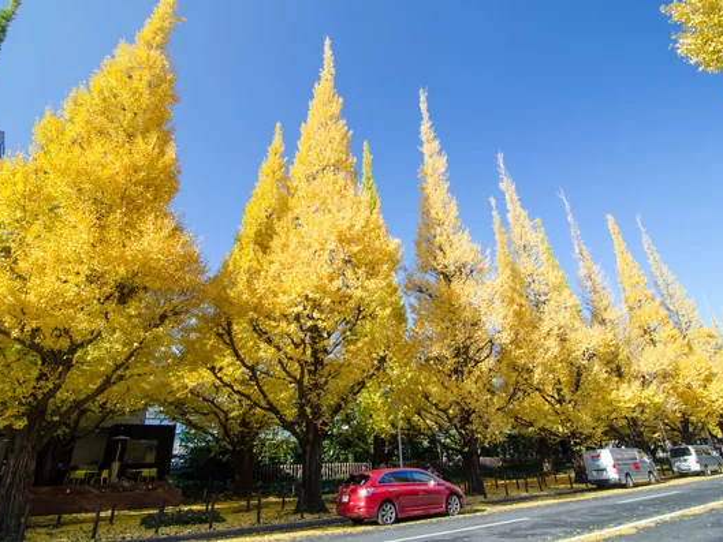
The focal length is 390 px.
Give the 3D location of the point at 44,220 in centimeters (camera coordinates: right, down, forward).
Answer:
(-832, -133, 1007)

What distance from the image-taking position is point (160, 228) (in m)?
10.6

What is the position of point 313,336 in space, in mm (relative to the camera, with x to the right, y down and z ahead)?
(-1550, 2121, 12537)

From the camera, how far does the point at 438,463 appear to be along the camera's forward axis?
960 inches

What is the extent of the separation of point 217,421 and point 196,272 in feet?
32.8

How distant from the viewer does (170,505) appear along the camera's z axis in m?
15.9

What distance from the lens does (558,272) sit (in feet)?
92.2

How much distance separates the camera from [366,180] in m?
26.9

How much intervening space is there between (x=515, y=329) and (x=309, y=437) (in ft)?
35.4

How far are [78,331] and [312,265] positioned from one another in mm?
6158

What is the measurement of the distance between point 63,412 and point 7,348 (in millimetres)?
2220

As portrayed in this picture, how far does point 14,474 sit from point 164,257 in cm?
634

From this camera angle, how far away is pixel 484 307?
16739 millimetres

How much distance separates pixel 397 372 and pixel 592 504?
748 cm

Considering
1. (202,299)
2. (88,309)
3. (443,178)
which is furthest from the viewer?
(443,178)

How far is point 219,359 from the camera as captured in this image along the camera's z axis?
1238cm

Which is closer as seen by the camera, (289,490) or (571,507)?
(571,507)

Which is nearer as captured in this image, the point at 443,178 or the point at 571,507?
the point at 571,507

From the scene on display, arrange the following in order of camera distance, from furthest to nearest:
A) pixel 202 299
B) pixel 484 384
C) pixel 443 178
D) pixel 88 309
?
pixel 443 178, pixel 484 384, pixel 202 299, pixel 88 309

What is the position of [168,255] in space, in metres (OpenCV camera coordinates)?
(-4.83, -0.38, 9.65)

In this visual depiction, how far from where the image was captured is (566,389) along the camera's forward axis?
21660 mm

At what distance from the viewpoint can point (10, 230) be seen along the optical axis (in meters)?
9.90
